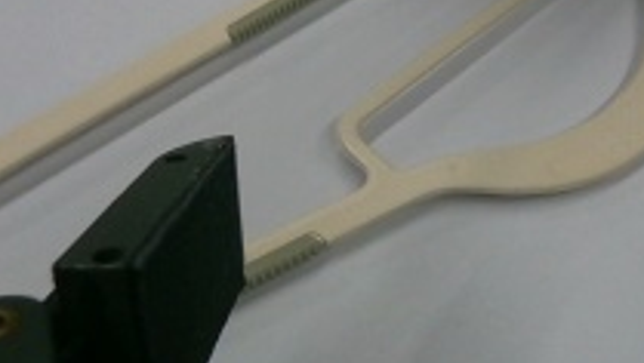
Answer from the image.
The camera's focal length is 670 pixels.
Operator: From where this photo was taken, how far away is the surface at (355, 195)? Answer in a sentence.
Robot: The camera is separated from the surface at (355, 195) by 19.4 centimetres.
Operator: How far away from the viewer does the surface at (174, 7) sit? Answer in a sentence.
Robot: In this image, the depth of the surface at (174, 7) is roughly 23.6 centimetres.
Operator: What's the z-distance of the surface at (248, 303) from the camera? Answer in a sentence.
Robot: The z-distance from the camera to the surface at (248, 303) is 17.8 centimetres.
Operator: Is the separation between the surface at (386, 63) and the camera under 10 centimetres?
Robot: Nope.
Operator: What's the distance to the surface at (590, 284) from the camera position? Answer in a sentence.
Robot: The range from the camera to the surface at (590, 284) is 17.8 centimetres.
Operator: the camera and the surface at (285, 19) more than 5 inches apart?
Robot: Yep.
